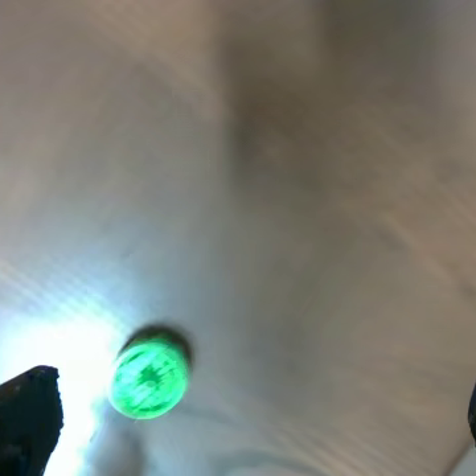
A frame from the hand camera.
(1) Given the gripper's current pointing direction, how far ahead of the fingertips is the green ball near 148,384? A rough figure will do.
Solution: 149 millimetres
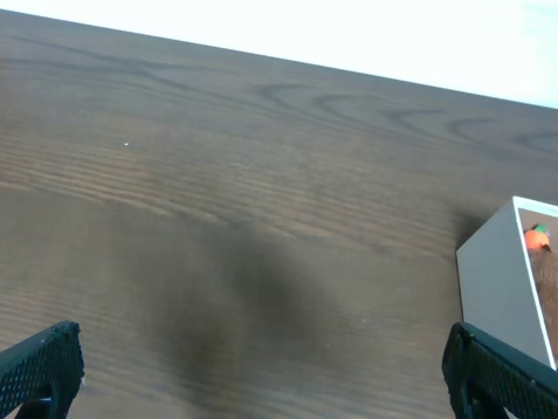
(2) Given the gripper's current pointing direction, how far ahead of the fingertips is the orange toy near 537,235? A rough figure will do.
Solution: 244 millimetres
